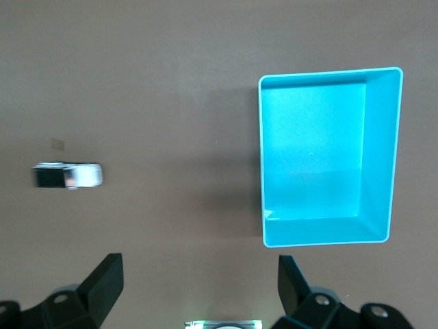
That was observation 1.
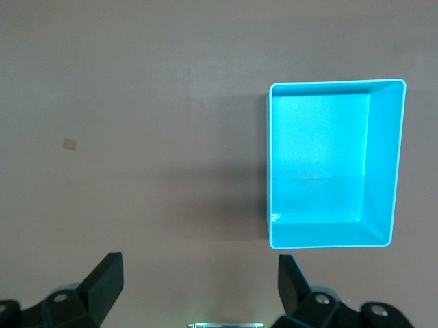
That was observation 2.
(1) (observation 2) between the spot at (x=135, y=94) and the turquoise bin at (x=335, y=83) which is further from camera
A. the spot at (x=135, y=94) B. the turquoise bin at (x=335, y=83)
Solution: A. the spot at (x=135, y=94)
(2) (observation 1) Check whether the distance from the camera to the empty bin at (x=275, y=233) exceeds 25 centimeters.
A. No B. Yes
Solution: B. Yes
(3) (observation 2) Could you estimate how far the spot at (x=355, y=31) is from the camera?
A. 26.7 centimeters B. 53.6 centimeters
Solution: B. 53.6 centimeters
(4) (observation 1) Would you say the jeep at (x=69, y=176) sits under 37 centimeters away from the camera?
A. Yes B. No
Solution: B. No
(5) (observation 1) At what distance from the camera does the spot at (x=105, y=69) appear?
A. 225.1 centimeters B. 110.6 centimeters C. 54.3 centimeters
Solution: C. 54.3 centimeters
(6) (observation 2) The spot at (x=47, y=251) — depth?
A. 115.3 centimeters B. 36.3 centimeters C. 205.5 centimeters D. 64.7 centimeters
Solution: D. 64.7 centimeters
